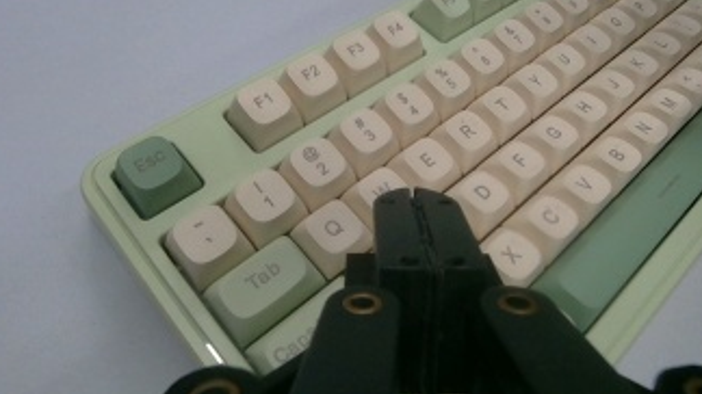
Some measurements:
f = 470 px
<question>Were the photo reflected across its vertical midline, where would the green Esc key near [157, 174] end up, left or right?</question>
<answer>right</answer>
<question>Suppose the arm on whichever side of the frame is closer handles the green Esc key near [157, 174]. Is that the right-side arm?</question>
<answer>no</answer>
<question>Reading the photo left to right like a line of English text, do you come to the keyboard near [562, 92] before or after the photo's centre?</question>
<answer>after</answer>
